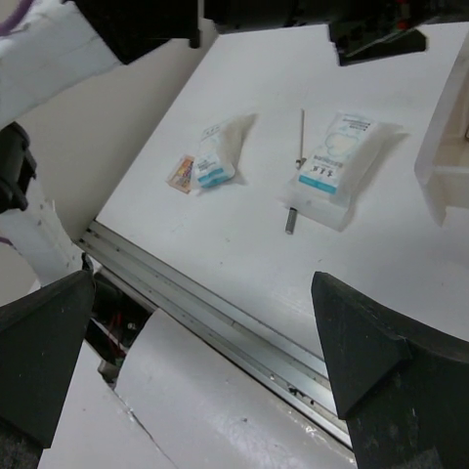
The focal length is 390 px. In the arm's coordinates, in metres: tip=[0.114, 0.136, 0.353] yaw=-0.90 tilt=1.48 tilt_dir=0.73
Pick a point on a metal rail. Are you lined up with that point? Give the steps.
Metal rail: pixel (217, 313)
Going straight down, the gripper lands at: (404, 407)
Error right in the picture ≈ -0.226 m
Error up in the picture ≈ 0.151 m
Picture right, in the arm's axes = (cos(yaw), sin(yaw)) = (cos(-0.90), sin(-0.90)) = (0.622, -0.783)
Picture up, in the arm's axes = (-sin(yaw), cos(yaw)) = (0.783, 0.622)
Move = error right × picture right + error up × picture up = -0.226 × (0.622, -0.783) + 0.151 × (0.783, 0.622) = (-0.022, 0.271) m
Goal = tip + move = (0.114, 0.136) + (-0.022, 0.271) = (0.092, 0.407) m
Length of the move = √((-0.022)² + 0.271²) = 0.272 m
Lined up (within 0.02 m)? 0.272 ≥ 0.02, so no
